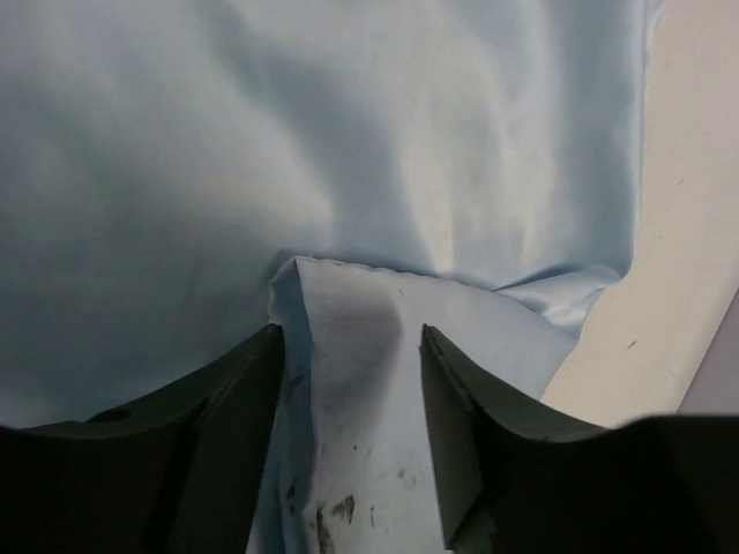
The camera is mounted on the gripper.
Given the spot at (50,157) and the pillowcase @ (346,381), return the one farther from the camera.
pillowcase @ (346,381)
the depth at the spot at (180,121) in cm?
12.7
How much more depth does the spot at (340,451) have than the spot at (40,161) in cm?
3.8
